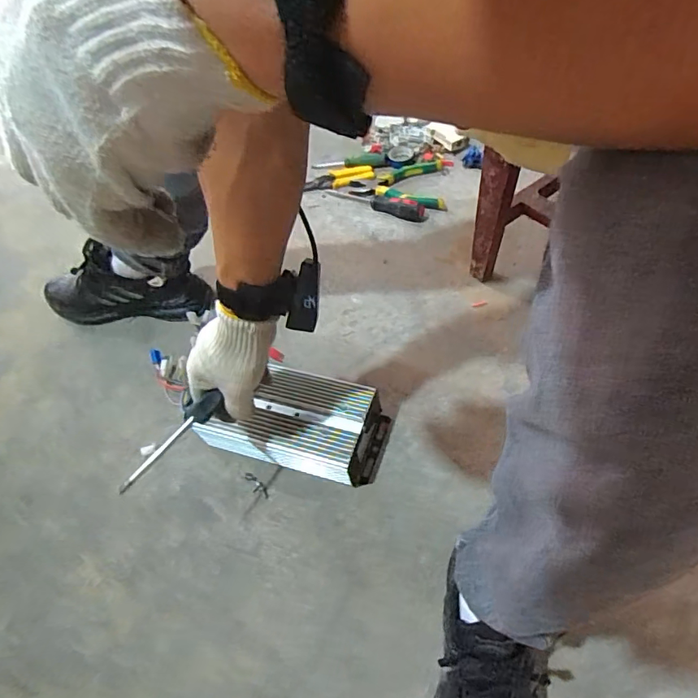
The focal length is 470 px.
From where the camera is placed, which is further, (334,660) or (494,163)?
(494,163)

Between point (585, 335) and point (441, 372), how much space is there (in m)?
0.555

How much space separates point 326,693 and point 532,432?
422 millimetres

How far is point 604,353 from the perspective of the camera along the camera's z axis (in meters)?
0.146

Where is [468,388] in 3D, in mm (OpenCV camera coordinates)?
(182, 60, 679)

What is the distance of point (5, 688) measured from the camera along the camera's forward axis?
535 mm

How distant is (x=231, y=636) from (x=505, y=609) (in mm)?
371

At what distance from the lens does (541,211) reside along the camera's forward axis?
0.715 m

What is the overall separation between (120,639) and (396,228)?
76.1cm

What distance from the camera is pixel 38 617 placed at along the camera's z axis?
577 mm

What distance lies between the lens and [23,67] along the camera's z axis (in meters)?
0.179

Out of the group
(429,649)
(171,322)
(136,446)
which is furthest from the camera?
(171,322)

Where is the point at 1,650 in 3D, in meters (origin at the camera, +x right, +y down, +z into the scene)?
(-0.400, 0.353, 0.557)

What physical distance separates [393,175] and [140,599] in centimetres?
84.8

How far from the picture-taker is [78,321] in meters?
0.860

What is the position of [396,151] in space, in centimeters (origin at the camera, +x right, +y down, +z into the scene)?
(10.9, -41.7, 103.2)

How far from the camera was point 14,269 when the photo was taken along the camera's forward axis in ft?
3.196

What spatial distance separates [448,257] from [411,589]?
553 mm

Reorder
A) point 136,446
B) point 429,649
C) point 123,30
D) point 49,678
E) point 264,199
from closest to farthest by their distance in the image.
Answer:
1. point 123,30
2. point 264,199
3. point 429,649
4. point 49,678
5. point 136,446

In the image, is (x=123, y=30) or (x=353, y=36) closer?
(x=353, y=36)

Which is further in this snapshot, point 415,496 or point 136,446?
point 136,446

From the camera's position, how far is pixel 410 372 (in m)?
0.711

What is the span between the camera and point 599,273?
14.8 centimetres
